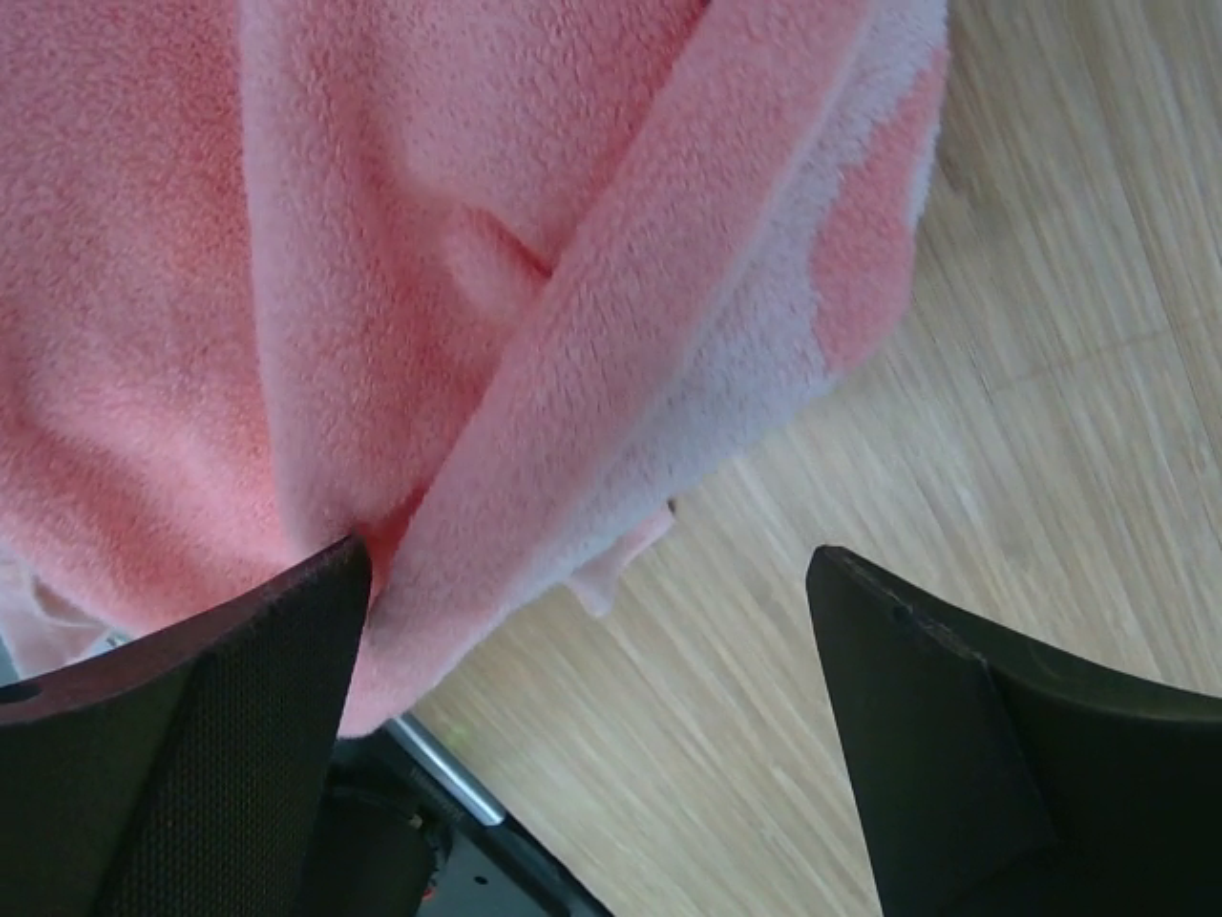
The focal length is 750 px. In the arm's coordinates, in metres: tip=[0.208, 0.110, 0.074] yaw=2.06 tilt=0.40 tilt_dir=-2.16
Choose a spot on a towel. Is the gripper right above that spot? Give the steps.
Towel: at (440, 277)
Going straight down, the gripper lands at: (642, 419)
Offset right in the image ≈ -0.027 m
Offset up in the image ≈ 0.054 m
Image right, in the arm's axes = (cos(yaw), sin(yaw)) = (cos(2.06), sin(2.06)) = (-0.470, 0.883)
Image up, in the arm's axes = (-sin(yaw), cos(yaw)) = (-0.883, -0.470)
Move = offset right × image right + offset up × image up = -0.027 × (-0.470, 0.883) + 0.054 × (-0.883, -0.470) = (-0.035, -0.049) m
Target = tip + move = (0.208, 0.110) + (-0.035, -0.049) = (0.173, 0.061) m
Distance to move = √((-0.035)² + (-0.049)²) = 0.060 m
Lined up (within 0.02 m)? 0.060 ≥ 0.02, so no
